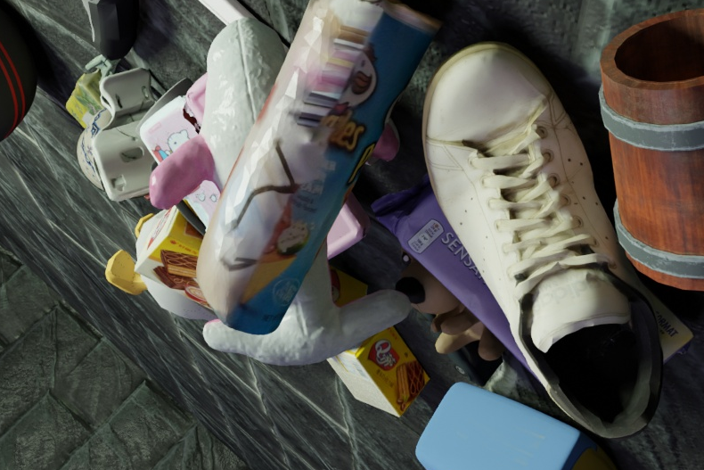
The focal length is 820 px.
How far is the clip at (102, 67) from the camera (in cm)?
96.7
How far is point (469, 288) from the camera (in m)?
0.515
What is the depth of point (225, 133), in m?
0.574
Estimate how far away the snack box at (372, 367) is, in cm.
95.0
